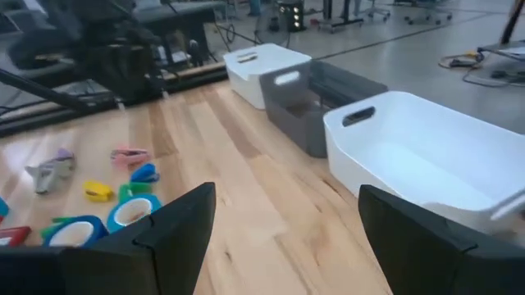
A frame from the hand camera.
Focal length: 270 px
Prompt: How much reach is still needed along the approach axis to get level with the blue tape roll at (141,204)?
Response: About 19.0 centimeters.

Prompt: How much reach is still needed along the approach axis to get level with the white bin at (411,147)?
Response: About 26.2 centimeters.

Prompt: I need to line up with the blue tape roll at (141,204). How far sideways?
Response: Best guess: 16.2 centimeters left.

Prompt: How should I move, left or right, to get my gripper in line with the white bin at (411,147)?
Response: Right for the white bin at (411,147).

Prompt: up or down, gripper frame, gripper line to the blue tape roll at (141,204), how far
Response: That's 12.6 centimeters down, gripper frame.

